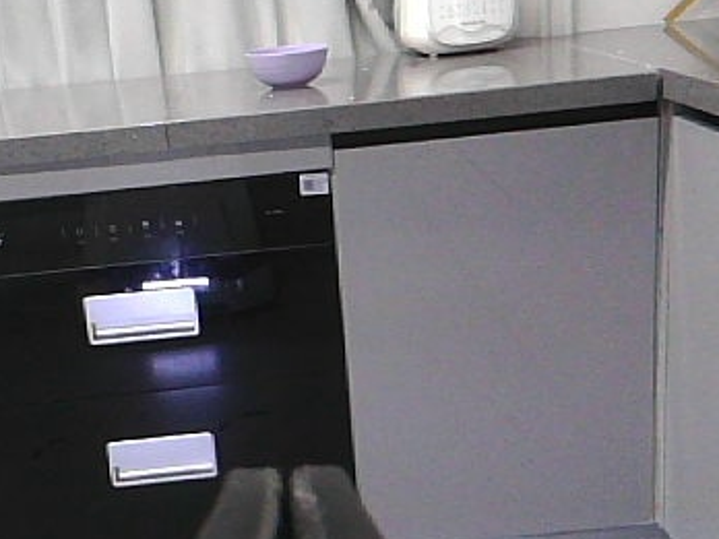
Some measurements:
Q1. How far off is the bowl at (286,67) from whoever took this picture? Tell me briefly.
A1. It's 5.3 feet away.

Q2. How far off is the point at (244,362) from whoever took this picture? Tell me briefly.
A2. It's 5.1 feet away.

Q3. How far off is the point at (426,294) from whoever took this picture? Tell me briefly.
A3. It's 5.1 feet away.

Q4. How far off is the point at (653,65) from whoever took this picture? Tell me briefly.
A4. It's 5.0 feet away.

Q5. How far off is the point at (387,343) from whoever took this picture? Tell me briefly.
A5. It's 5.1 feet away.

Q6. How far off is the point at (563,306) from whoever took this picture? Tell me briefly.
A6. It's 5.1 feet away.

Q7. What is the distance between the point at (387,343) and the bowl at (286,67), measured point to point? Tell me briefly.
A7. They're about 1.5 feet apart.

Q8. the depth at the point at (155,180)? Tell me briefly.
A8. The point at (155,180) sits about 4.8 feet away.

